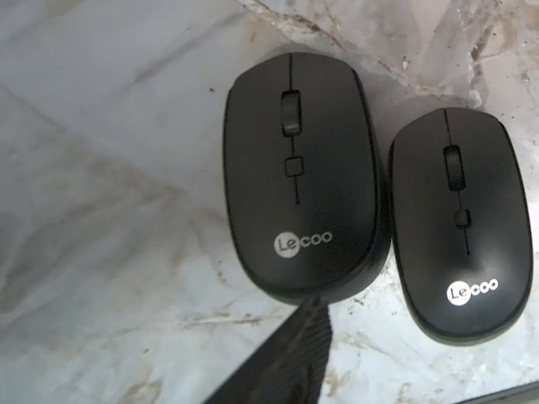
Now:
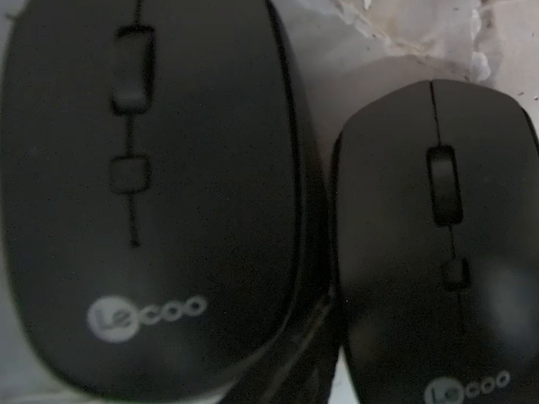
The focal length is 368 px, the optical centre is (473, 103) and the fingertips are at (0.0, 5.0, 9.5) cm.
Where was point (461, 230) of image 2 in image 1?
[465, 193]
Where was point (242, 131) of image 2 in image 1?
[346, 141]
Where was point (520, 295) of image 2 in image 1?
[502, 232]
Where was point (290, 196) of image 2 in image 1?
[371, 177]
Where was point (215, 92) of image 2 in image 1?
[331, 122]
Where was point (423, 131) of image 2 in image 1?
[441, 137]
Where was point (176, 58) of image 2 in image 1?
[311, 106]
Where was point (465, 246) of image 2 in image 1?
[467, 202]
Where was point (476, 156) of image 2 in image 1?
[473, 152]
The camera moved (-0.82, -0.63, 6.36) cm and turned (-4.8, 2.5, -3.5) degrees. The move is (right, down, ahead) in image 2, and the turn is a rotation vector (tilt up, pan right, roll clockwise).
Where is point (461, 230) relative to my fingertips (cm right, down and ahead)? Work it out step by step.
Match in image 1: (465, 193)
Lens distortion: small
With the camera's turn undone = (465, 193) rotated by (4.8, -2.5, 3.5) degrees = (445, 160)
Parallax in y = 160 - 230 = -70 px
Pixels from centre = 160 - 103 = 57 px
Depth = (focal length × move down - pixels from centre × move ahead) / parallax = (368 × (-0.63) - 57 × 6.36) / (-70) = (-231.84 - 362.52) / (-70) = -594.36 / (-70) = 8.5 cm
Right of the camera ≈ -0.3 cm
Down from the camera ≈ 2.7 cm
Offset = (right, down, depth) - fingertips = (-0.3, 2.7, 8.5) - (0.0, 5.0, 9.5) = (-0.3, -2.3, -1.0) cm
Is that point where the fingertips would close? no
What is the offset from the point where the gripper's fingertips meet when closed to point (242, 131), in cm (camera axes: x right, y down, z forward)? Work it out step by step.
Match in image 1: (346, 141)
Lens distortion: small
With the camera's turn undone = (346, 141) rotated by (4.8, -2.5, 3.5) degrees = (327, 102)
Parallax in x = 327 - 242 = 85 px
Pixels from centre = 327 - 473 = -146 px
Depth = (focal length × move right - pixels from centre × move ahead) / parallax = (368 × (-0.82) - (-146) × 6.36) / 85 = (-301.76 - (-928.56)) / 85 = 626.8 / 85 = 7.4 cm
Right of the camera = (x - centre x) × depth / focal length = (242 - 473) × 7.4 / 368 = -4.6 cm
Down from the camera = (y - centre y) × depth / focal length = (131 - 103) × 7.4 / 368 = 0.6 cm
Offset = (right, down, depth) - fingertips = (-4.6, 0.6, 7.4) - (0.0, 5.0, 9.5) = (-4.6, -4.4, -2.1) cm
Is that point where the fingertips would close? no
